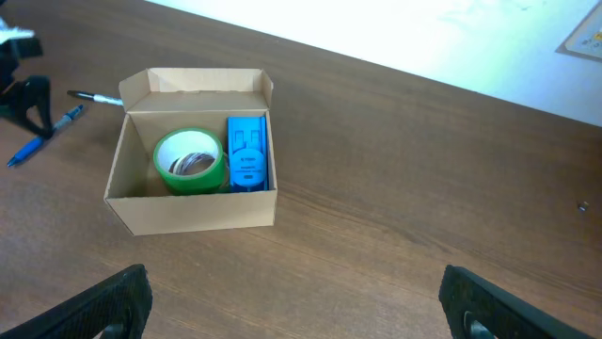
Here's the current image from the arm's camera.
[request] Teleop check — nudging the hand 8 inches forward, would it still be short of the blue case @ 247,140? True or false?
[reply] true
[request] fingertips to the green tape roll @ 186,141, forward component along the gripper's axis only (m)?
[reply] 0.342
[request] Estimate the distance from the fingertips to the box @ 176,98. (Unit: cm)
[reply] 43.2
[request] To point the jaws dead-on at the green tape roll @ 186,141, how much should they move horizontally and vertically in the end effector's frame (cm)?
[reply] left: 16.3, then down: 7.6
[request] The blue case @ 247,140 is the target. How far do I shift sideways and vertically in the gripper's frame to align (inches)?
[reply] left: 2.9, then down: 2.9
